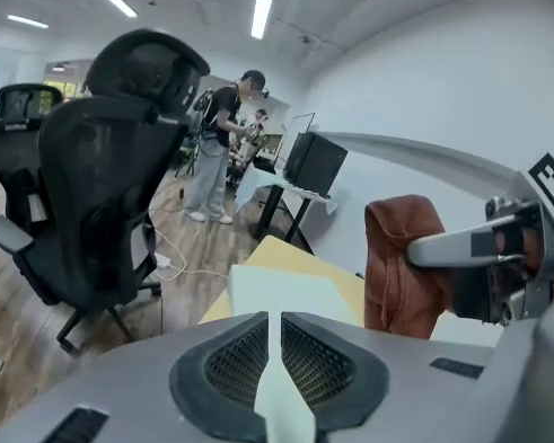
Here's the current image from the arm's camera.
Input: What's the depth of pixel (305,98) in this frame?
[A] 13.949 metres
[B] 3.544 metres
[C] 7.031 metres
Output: [B]
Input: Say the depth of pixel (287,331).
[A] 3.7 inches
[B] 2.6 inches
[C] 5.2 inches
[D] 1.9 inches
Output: [A]
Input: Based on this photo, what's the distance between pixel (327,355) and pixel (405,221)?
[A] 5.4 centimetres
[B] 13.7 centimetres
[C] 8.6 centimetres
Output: [B]
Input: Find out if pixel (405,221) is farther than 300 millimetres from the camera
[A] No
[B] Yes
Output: [A]
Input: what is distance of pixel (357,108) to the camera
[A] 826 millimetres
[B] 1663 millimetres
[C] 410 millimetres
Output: [B]
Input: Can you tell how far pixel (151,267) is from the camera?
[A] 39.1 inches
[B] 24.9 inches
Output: [B]
